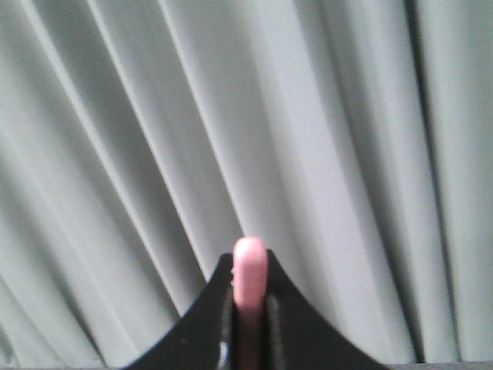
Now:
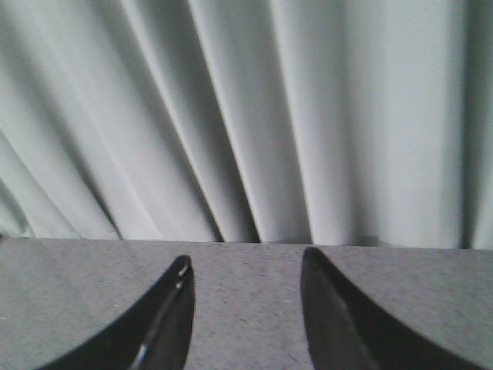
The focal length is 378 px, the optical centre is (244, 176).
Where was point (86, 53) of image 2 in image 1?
[85, 203]
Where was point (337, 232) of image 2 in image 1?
hidden
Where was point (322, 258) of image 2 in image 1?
on the gripper
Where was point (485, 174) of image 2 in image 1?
[419, 293]
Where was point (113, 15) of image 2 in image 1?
[109, 173]
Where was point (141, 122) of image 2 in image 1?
[128, 256]
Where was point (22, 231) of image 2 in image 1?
[8, 361]
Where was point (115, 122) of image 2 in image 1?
[106, 257]
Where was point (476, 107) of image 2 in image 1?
[400, 238]
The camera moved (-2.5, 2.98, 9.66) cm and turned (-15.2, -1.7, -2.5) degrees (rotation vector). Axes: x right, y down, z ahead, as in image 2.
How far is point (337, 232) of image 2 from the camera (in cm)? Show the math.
Match in image 1: hidden, so can't triangulate
Depth by eye ≈ 52.8 cm
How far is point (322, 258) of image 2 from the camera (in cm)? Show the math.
Match in image 1: it moves with the camera, so can't triangulate
Depth by eye ≈ 10.5 cm
